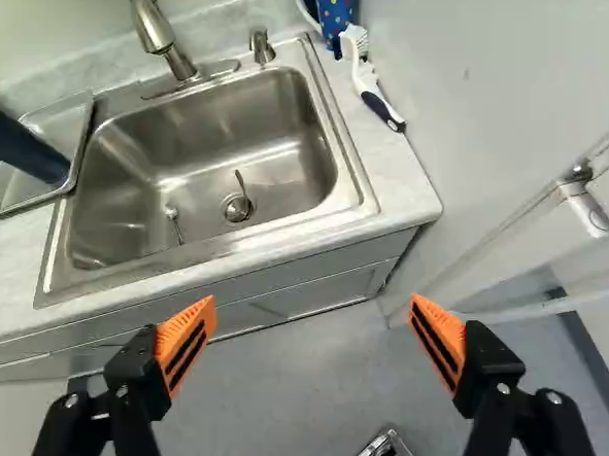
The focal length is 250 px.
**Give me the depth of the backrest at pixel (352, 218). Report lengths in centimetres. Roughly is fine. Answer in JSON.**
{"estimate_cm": null}

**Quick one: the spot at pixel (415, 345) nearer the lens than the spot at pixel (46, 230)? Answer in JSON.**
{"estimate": false}

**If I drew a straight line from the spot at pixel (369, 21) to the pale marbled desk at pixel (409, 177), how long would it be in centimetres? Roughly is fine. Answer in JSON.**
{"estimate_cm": 33}

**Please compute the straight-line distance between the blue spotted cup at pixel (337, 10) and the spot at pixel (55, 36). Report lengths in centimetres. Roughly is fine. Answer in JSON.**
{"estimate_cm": 66}

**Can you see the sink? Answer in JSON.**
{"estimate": true}

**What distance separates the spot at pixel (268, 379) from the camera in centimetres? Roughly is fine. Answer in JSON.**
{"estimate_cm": 107}

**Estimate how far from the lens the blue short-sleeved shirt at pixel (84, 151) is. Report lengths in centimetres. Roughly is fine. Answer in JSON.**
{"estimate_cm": null}

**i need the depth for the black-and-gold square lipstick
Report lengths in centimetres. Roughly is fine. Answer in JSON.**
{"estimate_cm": null}

